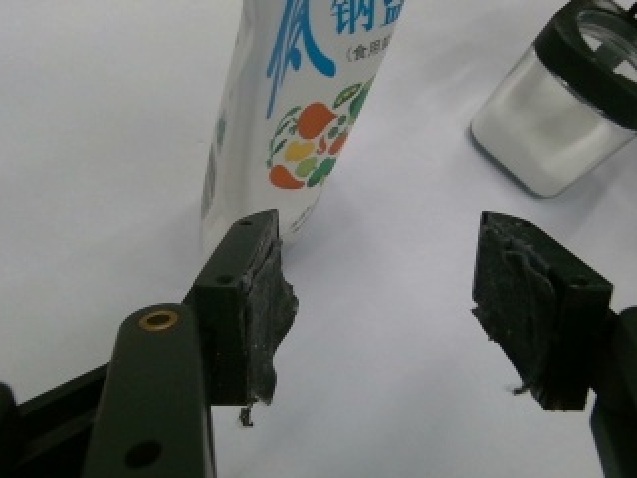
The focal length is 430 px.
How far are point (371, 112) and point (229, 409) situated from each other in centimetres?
18.1

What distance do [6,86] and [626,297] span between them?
1.116 feet

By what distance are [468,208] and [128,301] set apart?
17.9 cm

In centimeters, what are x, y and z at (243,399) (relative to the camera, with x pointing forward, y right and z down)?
(7.9, -1.3, 2.9)

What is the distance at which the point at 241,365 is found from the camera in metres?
0.077

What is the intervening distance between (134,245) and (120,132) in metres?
0.062

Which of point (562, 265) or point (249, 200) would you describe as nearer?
point (562, 265)

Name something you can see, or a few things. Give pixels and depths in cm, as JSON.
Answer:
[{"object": "pouch", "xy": [281, 110], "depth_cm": 13.3}]

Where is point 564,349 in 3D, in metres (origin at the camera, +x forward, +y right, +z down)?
(0.073, 0.043, 0.019)

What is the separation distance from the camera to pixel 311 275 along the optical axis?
0.197 meters

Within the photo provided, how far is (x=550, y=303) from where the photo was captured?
0.242 ft

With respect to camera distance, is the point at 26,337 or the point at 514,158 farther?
the point at 514,158

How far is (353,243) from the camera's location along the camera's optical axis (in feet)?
0.693

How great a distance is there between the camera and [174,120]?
22.0cm

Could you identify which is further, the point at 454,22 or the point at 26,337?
the point at 454,22

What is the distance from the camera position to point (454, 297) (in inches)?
8.30

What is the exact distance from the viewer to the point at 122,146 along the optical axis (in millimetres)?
205

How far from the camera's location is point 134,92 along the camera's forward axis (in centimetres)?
22.2
